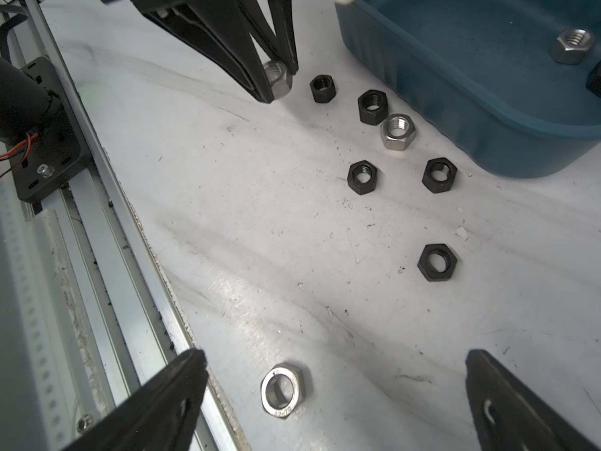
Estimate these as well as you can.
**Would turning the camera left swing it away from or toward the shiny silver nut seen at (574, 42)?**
away from

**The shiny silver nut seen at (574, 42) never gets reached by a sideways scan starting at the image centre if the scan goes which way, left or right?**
left

